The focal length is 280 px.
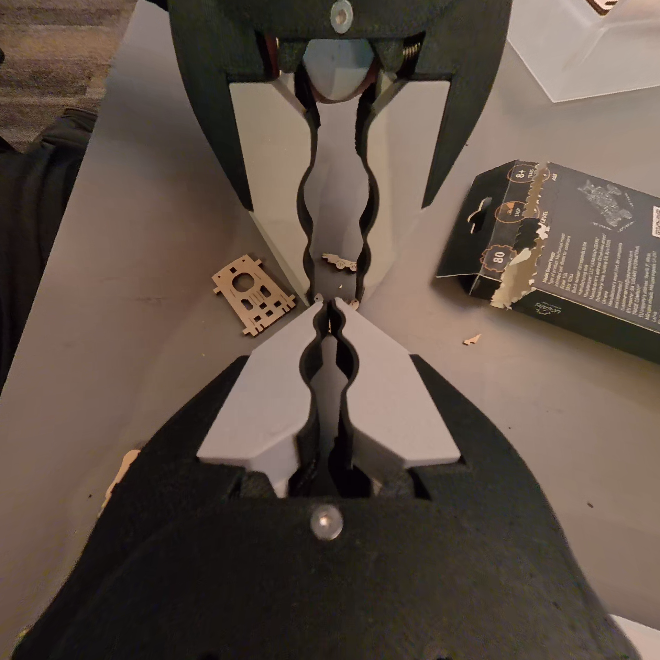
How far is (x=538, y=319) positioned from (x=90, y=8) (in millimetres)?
2355

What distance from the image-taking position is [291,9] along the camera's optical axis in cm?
7.2

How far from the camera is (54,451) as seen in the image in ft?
0.46

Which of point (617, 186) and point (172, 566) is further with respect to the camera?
point (617, 186)

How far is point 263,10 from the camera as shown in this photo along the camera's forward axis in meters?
0.07

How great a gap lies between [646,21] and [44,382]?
43.3 cm

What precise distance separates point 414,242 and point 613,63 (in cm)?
21.1

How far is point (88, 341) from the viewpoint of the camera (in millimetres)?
160

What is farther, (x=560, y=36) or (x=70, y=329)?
(x=560, y=36)

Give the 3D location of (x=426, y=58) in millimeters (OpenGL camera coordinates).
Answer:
(28, 80, -82)

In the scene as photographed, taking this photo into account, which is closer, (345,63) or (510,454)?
(510,454)

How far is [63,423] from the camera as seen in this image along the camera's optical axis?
0.475ft

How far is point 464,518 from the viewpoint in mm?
50

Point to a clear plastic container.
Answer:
(589, 46)

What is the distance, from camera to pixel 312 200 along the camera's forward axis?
196 mm

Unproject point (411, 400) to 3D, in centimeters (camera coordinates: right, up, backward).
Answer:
(2.3, -2.0, -7.9)

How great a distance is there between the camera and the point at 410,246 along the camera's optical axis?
0.609ft

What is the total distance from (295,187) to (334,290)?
0.245 ft
